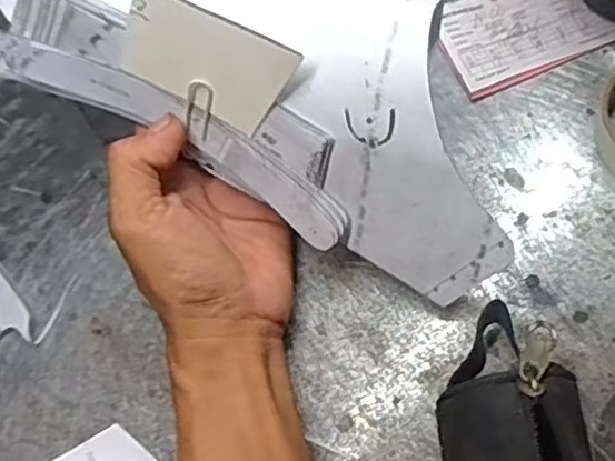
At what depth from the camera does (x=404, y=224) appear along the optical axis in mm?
325

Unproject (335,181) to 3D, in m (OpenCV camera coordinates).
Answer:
(0.016, -0.023, 0.326)

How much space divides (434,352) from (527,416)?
9.2cm

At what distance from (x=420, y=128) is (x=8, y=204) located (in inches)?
10.16

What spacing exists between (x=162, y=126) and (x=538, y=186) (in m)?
0.198

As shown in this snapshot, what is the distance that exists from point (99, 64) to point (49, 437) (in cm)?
18.5

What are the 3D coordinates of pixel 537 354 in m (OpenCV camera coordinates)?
(0.099, 0.053, 0.273)

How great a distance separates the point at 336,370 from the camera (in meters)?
0.350

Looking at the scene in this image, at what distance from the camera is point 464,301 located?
0.351 meters

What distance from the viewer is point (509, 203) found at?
36.7 centimetres

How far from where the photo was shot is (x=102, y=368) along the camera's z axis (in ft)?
1.246

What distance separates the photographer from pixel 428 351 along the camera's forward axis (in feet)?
1.132

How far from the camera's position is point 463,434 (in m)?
0.273

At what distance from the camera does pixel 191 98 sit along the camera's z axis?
0.328 m

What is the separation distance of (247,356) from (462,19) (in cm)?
25.1

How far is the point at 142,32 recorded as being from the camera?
12.53 inches

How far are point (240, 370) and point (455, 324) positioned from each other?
112mm

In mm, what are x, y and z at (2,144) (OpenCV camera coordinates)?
(-172, -49, 452)
